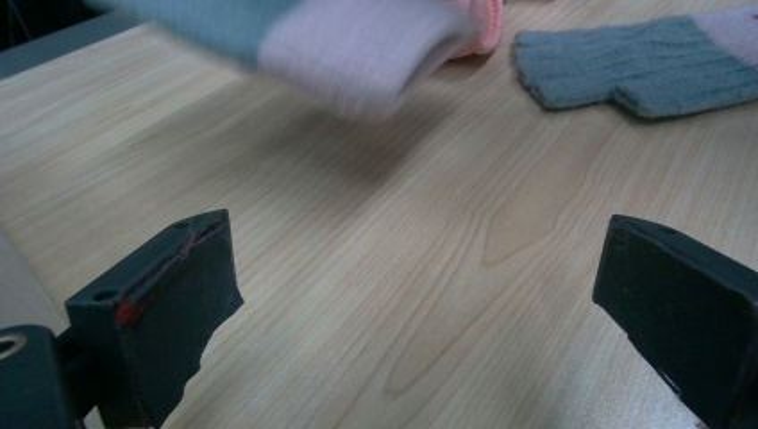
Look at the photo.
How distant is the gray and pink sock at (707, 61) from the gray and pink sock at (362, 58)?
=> 194 mm.
